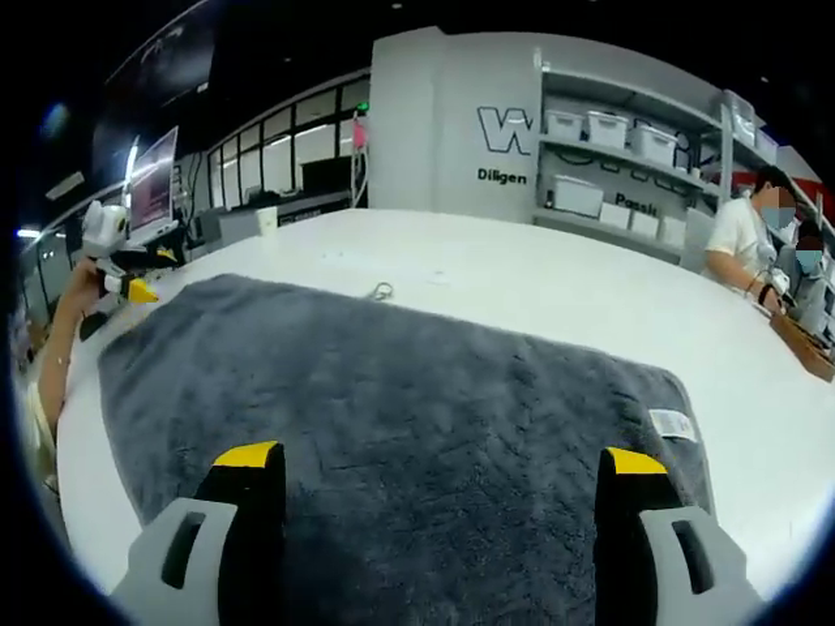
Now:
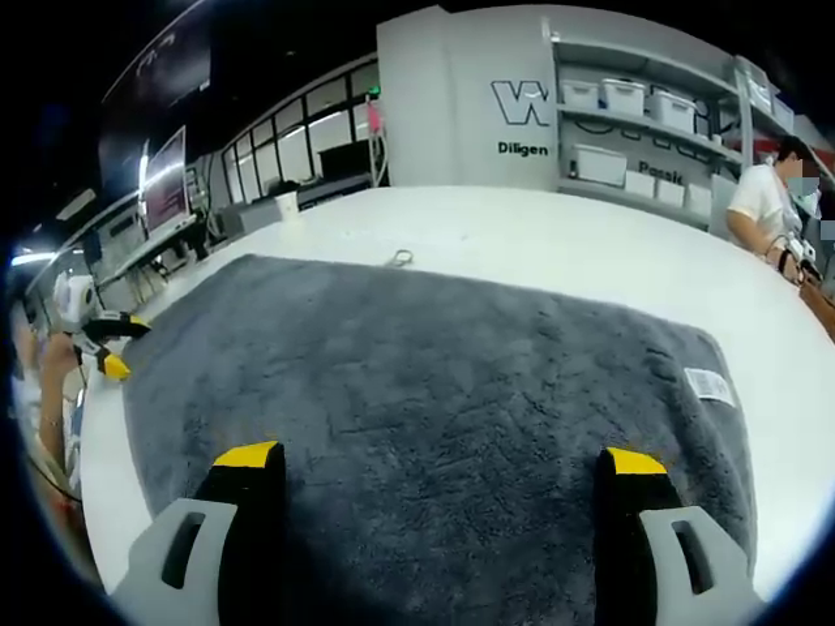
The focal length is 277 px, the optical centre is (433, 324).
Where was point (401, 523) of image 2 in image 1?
[394, 552]
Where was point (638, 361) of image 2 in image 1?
[606, 404]
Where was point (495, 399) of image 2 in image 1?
[472, 440]
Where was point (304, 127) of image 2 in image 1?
[290, 136]
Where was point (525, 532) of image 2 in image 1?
[504, 557]
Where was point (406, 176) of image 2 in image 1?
[385, 197]
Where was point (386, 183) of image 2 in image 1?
[365, 203]
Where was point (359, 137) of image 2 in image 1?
[342, 152]
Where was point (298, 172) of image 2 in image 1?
[279, 183]
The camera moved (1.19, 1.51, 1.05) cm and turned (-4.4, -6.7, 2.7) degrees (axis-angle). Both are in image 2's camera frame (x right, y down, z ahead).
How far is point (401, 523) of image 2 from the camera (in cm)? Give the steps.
Same point in image 1: (394, 552)
Lens distortion: too large to triangulate
Estimated depth ≈ 9.6 cm
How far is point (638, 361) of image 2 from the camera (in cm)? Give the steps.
Same point in image 1: (606, 404)
Lens distortion: too large to triangulate
Estimated depth ≈ 15.5 cm
